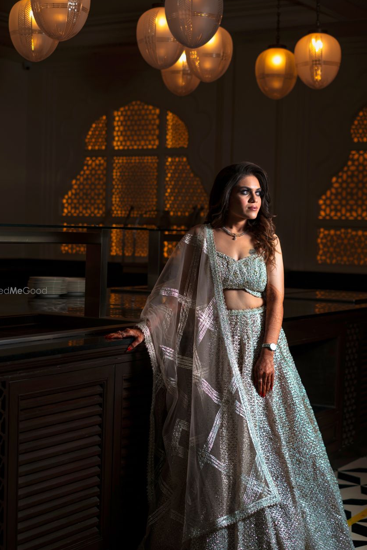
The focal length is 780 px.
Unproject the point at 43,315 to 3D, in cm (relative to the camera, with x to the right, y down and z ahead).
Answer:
(-64, 18, 357)

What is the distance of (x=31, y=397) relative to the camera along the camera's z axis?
2571 millimetres

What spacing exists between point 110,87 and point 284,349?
600 centimetres

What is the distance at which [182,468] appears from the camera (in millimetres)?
2926

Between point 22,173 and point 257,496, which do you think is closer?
point 257,496

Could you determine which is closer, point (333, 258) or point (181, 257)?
point (181, 257)

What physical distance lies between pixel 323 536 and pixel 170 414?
76 centimetres

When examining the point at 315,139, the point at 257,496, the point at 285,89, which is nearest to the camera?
the point at 257,496

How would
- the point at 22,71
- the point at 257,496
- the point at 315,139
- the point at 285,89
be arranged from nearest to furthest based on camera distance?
the point at 257,496
the point at 285,89
the point at 315,139
the point at 22,71

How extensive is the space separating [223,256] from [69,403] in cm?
80

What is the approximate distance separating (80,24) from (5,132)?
5.21m

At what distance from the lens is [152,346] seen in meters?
3.02

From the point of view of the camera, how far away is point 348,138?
7202 millimetres

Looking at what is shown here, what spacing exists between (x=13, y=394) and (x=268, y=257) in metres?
1.13

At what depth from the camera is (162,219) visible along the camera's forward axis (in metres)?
8.15

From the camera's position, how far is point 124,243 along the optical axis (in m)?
8.45

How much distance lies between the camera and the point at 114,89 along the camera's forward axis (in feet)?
27.7

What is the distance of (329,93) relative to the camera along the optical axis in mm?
7254

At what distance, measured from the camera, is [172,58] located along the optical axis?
438 centimetres

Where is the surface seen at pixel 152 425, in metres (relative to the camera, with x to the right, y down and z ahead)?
(-0.12, 0.59, 3.03)

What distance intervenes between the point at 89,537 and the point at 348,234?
5.03 meters

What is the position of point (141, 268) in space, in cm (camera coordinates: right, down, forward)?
(-44, -7, 811)

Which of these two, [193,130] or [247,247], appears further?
[193,130]
